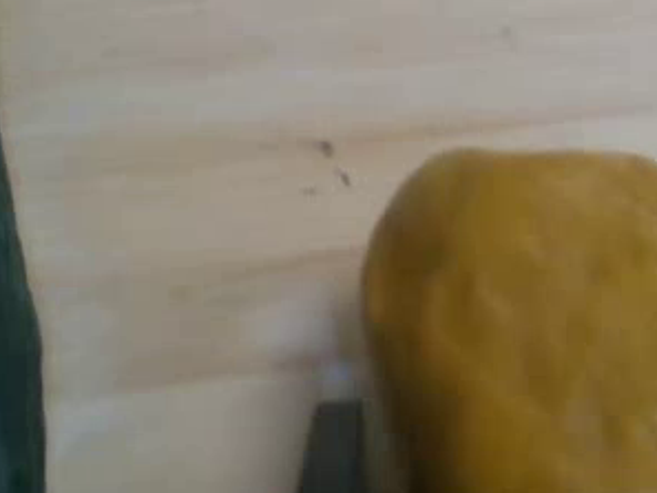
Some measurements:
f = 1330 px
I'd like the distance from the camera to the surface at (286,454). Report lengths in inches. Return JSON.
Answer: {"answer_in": 9.0}
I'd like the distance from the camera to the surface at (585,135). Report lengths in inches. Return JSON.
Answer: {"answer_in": 10.4}
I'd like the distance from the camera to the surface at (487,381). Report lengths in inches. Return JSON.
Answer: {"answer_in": 7.3}
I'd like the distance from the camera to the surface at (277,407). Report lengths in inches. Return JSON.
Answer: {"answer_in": 9.2}
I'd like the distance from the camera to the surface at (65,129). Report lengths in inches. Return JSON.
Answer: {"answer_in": 10.5}
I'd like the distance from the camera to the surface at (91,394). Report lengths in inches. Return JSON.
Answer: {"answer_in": 9.3}
